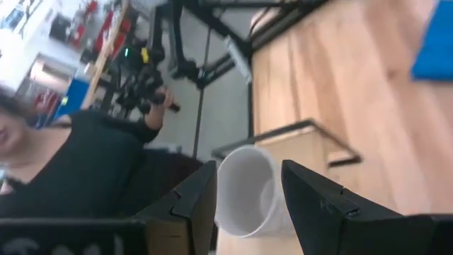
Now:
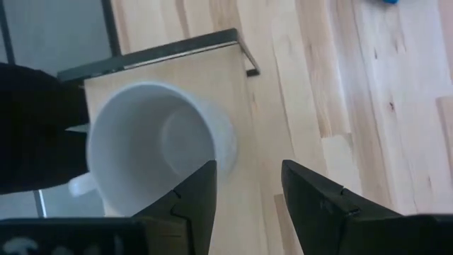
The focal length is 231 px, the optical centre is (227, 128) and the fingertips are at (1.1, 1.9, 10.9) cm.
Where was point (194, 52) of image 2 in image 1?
[290, 136]
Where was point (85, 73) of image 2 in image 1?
[227, 150]
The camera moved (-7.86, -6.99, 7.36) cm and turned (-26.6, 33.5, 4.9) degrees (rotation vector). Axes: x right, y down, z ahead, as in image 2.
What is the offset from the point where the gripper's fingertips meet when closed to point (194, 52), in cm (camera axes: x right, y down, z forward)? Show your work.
Match in image 1: (290, 136)
Lens distortion: small
Without the rotation = (290, 136) rotated by (26.6, -33.5, -4.9) degrees = (143, 18)
Disparity in x = 143 − 194 = -51 px
Pixels from centre = 143 − 227 = -84 px
Depth = (focal length × move right − pixels from centre × move ahead) ÷ disparity = (231 × (-7.86) − (-84) × 7.36) ÷ (-51) = (-1815.66 − (-618.24)) ÷ (-51) = -1197.42 ÷ (-51) = 23.5 cm
Right of the camera = (x − centre x) × depth ÷ focal length = (194 − 227) × 23.5 ÷ 231 = -3.4 cm
Down from the camera = (y − centre y) × depth ÷ focal length = (52 − 128) × 23.5 ÷ 231 = -7.7 cm
Offset = (right, down, depth) − fingertips = (-3.4, -7.7, 23.5) − (1.1, 1.9, 10.9) = (-4.5, -9.6, 12.6) cm
Between the fingers? no
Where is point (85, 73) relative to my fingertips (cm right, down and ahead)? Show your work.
Match in image 1: (227, 150)
Lens distortion: small
Without the rotation = (227, 150) rotated by (26.6, -33.5, -4.9) degrees = (62, 35)
Disparity in y = 35 − 73 = -38 px
Pixels from centre = 35 − 128 = -93 px
Depth = (focal length × move down − pixels from centre × move ahead) ÷ disparity = (231 × (-6.99) − (-93) × 7.36) ÷ (-38) = (-1614.69 − (-684.48)) ÷ (-38) = -930.21 ÷ (-38) = 24.5 cm
Right of the camera = (x − centre x) × depth ÷ focal length = (85 − 227) × 24.5 ÷ 231 = -15.1 cm
Down from the camera = (y − centre y) × depth ÷ focal length = (73 − 128) × 24.5 ÷ 231 = -5.8 cm
Offset = (right, down, depth) − fingertips = (-15.1, -5.8, 24.5) − (1.1, 1.9, 10.9) = (-16.2, -7.7, 13.6) cm
Between the fingers? no
